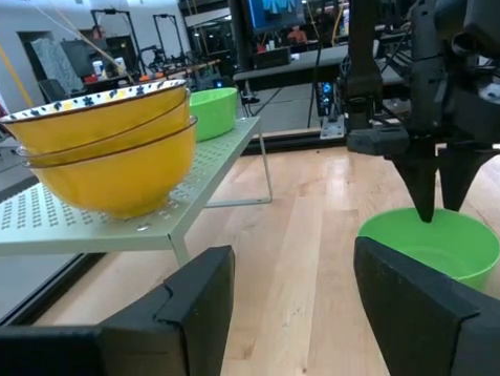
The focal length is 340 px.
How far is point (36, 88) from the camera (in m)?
3.884
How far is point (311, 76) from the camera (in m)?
1.090
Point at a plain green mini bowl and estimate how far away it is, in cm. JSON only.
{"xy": [453, 244], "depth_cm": 33.7}
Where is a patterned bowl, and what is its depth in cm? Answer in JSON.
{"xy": [55, 127], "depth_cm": 18.3}
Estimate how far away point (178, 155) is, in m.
0.227
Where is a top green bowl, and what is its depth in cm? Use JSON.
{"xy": [213, 102], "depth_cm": 41.1}
